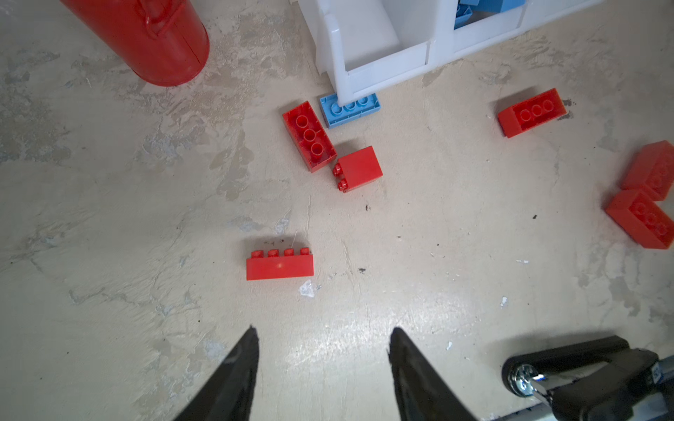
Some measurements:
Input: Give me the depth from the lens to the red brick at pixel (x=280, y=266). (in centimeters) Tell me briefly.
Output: Maybe 22.5 cm.
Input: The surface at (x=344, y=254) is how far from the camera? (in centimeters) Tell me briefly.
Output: 26.2 cm from the camera.
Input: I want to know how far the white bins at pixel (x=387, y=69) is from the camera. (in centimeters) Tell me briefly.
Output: Its depth is about 24.5 cm.
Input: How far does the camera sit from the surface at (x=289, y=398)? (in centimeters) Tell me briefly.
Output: I'd say 24.3 cm.
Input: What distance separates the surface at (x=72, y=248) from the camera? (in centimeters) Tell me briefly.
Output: That's 24.2 cm.
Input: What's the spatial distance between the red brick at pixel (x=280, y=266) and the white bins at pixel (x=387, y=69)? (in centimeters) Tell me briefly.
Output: Estimated: 21.6 cm.
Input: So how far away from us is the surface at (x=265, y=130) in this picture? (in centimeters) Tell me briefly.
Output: 26.9 cm or so.
